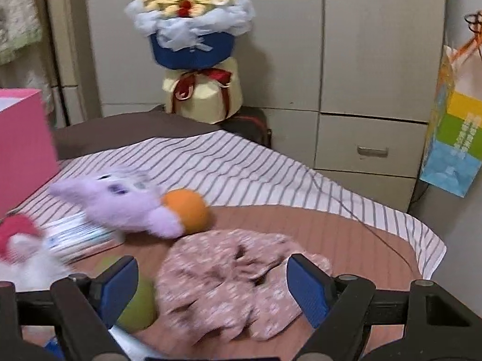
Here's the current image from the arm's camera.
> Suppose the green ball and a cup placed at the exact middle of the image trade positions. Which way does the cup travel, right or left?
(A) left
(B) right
A
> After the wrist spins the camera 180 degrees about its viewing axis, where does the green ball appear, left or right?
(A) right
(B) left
A
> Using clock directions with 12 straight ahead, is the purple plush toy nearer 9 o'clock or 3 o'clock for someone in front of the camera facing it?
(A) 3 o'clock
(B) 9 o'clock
A
